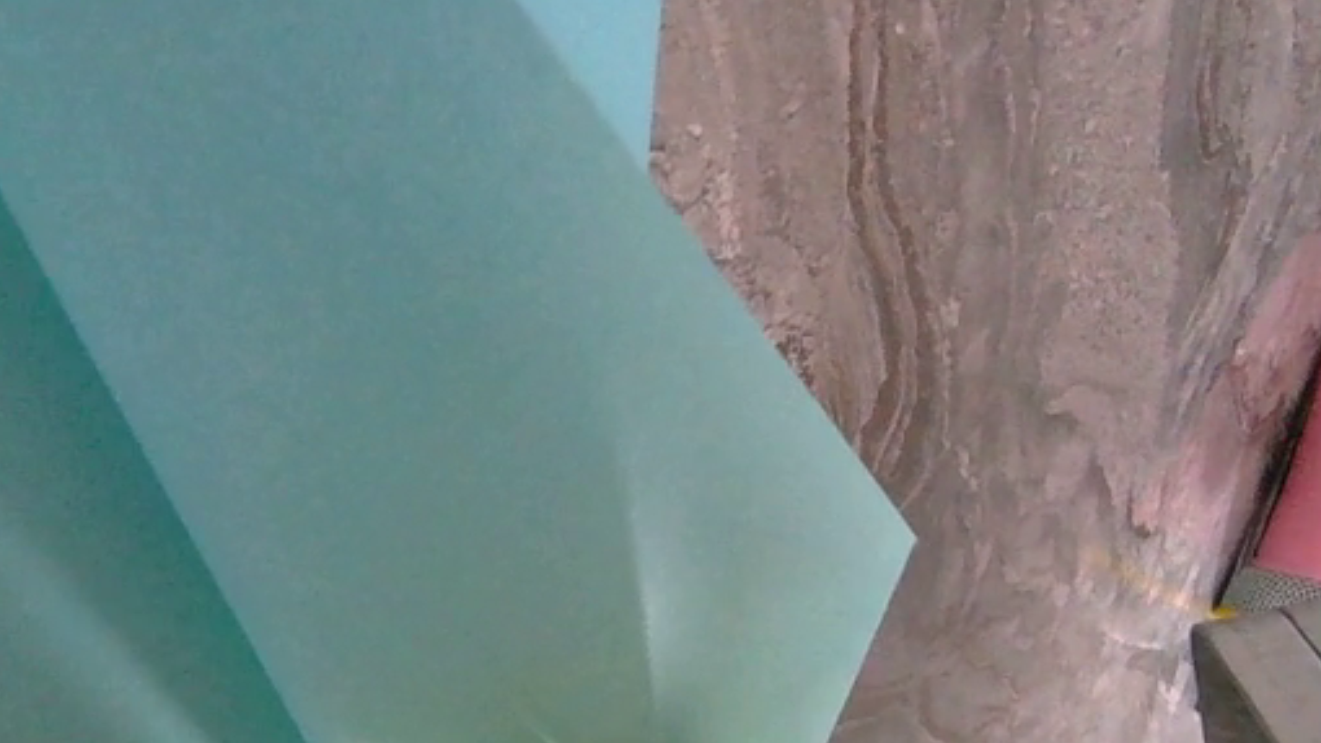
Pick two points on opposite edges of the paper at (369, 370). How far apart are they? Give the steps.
True span ~ 4.5 cm
Edge pixels: (178, 509), (642, 174)
Apparent span = sqrt((642 - 178)**2 + (509 - 174)**2) = 572 px
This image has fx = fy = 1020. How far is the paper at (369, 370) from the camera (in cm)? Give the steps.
Depth = focal length * true span / apparent span = 1020 * 4.5 / 572 = 8.0 cm
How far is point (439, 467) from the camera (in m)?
0.082
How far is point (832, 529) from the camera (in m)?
0.110
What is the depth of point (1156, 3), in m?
0.181
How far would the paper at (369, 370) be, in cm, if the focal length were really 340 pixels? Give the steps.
Depth = focal length * true span / apparent span = 340 * 4.5 / 572 = 2.7 cm
